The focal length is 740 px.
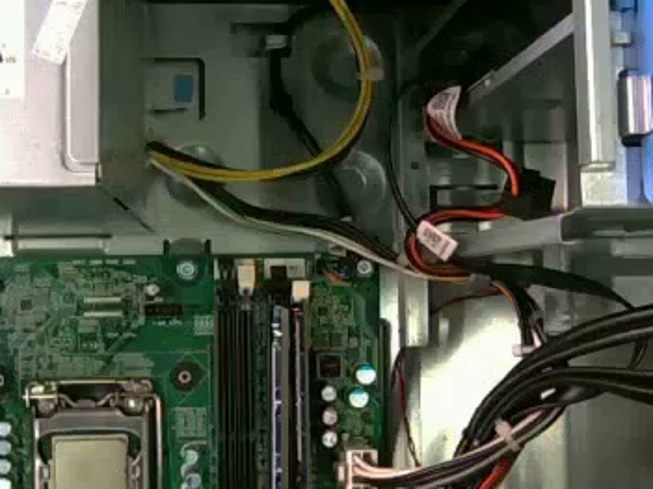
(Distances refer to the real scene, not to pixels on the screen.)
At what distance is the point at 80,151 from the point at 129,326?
0.144 metres

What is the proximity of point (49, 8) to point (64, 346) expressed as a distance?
165 millimetres

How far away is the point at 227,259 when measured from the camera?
11.89 inches

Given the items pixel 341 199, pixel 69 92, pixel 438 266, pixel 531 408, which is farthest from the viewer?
pixel 341 199

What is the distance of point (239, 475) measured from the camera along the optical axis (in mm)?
296

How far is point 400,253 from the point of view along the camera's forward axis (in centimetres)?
30.1

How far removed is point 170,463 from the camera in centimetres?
29.2

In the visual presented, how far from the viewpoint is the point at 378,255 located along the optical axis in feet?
0.983

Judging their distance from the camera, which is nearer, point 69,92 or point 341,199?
point 69,92

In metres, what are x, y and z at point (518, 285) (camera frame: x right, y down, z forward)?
(0.072, 0.016, 0.287)

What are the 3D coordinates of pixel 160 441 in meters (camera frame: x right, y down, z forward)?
(-0.067, 0.080, 0.291)

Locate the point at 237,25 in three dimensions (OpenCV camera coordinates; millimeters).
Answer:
(-38, -91, 307)

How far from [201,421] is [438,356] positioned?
10.1 cm

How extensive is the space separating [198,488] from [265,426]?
0.121ft

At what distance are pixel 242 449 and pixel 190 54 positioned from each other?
0.164m

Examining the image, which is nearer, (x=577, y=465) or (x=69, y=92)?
(x=69, y=92)

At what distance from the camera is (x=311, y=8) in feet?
1.019

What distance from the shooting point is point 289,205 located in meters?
0.307

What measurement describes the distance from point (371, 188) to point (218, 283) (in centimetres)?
7.4

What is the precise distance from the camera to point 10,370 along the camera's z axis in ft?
0.938

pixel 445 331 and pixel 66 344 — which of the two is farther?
pixel 445 331

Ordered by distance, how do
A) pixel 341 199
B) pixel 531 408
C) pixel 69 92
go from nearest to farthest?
pixel 69 92
pixel 531 408
pixel 341 199

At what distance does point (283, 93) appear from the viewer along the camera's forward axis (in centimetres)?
30.7
